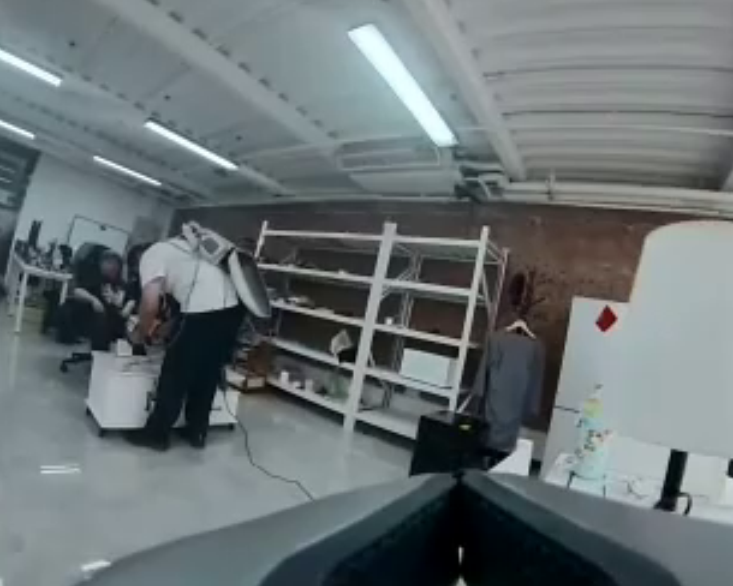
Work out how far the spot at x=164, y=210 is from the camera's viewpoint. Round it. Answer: 5.8m
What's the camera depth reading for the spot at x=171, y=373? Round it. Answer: 2.1m
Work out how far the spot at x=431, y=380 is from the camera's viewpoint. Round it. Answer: 2.9m
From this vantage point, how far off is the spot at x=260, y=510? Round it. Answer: 1.7m
